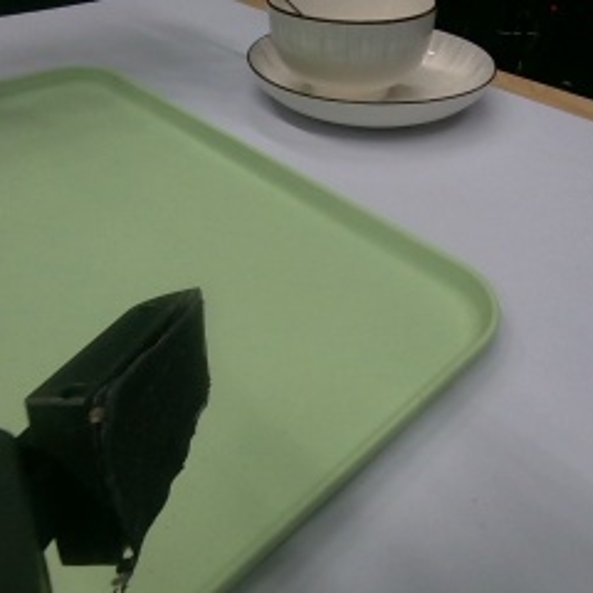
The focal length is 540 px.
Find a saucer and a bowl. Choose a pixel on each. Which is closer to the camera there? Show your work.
Saucer: at (453, 75), depth ~ 39.6 cm
Bowl: at (352, 43), depth ~ 32.6 cm
Compare the depths: 32.6 < 39.6
Answer: bowl
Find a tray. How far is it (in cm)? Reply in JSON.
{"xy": [50, 201], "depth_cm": 28.7}
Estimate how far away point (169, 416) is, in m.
0.079
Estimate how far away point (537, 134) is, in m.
0.381
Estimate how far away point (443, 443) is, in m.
0.189
